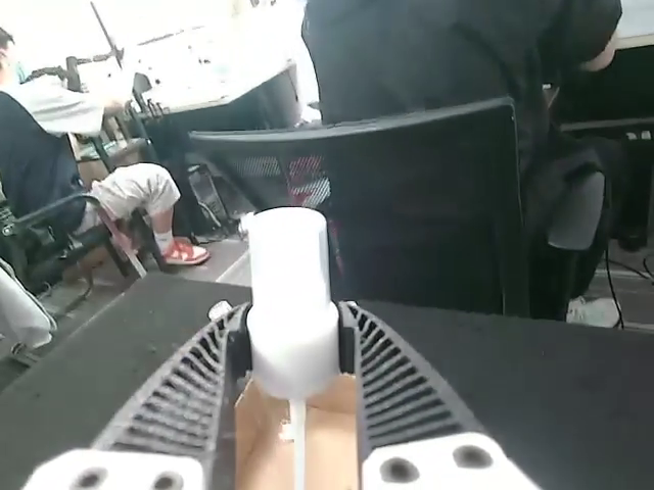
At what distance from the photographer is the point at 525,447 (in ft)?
1.144

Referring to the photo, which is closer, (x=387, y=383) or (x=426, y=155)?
(x=387, y=383)

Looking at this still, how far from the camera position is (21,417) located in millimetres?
511

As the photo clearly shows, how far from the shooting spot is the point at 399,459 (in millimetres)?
77

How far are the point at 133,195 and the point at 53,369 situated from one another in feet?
3.996

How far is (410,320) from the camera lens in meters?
0.485

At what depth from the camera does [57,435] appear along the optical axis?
0.477 metres

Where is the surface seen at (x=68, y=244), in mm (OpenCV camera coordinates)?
(-919, -3, 1600)

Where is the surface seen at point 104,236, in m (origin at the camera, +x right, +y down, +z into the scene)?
(-0.834, -0.033, 1.677)

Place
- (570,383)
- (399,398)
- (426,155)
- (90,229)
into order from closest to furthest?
1. (399,398)
2. (570,383)
3. (426,155)
4. (90,229)

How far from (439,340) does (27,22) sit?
2307 millimetres

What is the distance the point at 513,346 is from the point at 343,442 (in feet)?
0.582

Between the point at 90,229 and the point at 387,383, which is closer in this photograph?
the point at 387,383

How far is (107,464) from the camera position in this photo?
0.242 ft

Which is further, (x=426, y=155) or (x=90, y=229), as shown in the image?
(x=90, y=229)

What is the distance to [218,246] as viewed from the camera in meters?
2.051

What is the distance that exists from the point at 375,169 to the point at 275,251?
44.7cm

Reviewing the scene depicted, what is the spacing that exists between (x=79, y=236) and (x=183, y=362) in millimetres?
1750

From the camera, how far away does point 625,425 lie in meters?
0.343

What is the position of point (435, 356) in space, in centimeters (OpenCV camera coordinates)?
(9.6, 10.6, 43.9)

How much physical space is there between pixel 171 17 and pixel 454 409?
7.888 feet

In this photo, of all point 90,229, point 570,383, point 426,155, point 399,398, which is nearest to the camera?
point 399,398

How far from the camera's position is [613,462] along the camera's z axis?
0.323 m
